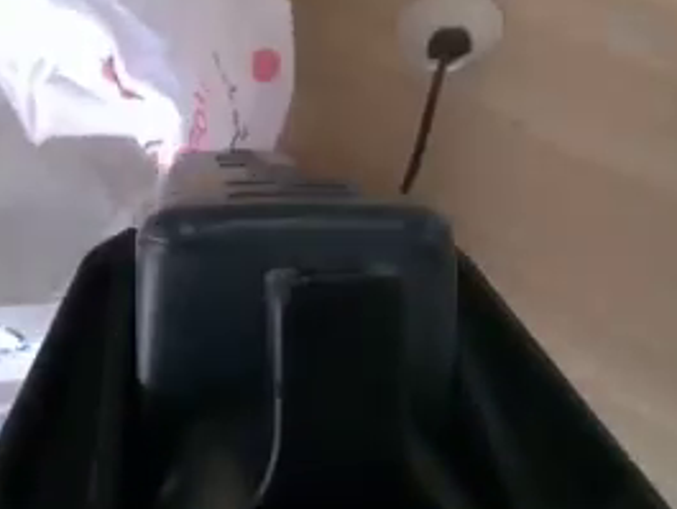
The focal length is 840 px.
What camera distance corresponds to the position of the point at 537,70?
50.9 centimetres

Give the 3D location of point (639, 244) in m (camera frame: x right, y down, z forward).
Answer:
(0.146, -0.004, 0.443)

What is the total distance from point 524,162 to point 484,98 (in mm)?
50

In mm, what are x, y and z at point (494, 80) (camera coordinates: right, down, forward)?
(86, -99, 508)

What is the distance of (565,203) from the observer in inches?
18.08

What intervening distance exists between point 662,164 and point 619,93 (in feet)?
0.171

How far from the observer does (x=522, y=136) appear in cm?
48.5

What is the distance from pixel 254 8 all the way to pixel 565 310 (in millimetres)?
231

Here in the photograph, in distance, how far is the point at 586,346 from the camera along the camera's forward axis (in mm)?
416

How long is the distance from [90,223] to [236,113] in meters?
0.110

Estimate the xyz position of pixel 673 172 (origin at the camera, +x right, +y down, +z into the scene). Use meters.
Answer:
(0.168, -0.041, 0.464)

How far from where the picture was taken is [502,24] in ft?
1.741

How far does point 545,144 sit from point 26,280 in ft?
0.972

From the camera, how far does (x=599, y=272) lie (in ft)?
1.430

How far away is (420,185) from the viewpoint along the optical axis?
472 millimetres

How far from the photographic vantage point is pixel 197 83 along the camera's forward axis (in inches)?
16.19

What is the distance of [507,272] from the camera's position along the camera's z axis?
1.445 ft
